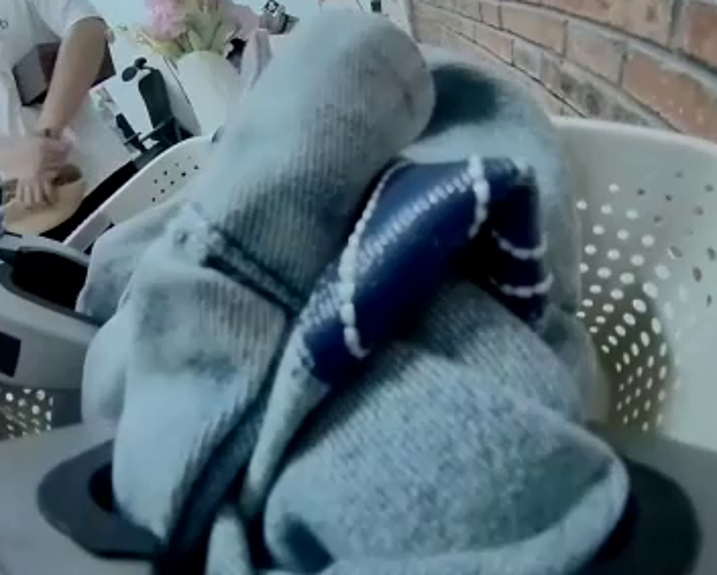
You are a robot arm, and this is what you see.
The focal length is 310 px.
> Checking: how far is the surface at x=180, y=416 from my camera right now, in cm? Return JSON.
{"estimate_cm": 6.3}
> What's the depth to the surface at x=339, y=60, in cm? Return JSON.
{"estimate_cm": 5.7}
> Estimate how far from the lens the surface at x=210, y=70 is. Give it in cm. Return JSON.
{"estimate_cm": 25.4}
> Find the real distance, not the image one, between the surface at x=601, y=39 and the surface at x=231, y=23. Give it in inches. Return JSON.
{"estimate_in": 15.3}
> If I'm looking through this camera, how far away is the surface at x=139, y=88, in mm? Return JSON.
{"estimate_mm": 1922}
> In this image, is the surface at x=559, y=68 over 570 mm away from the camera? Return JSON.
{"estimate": false}
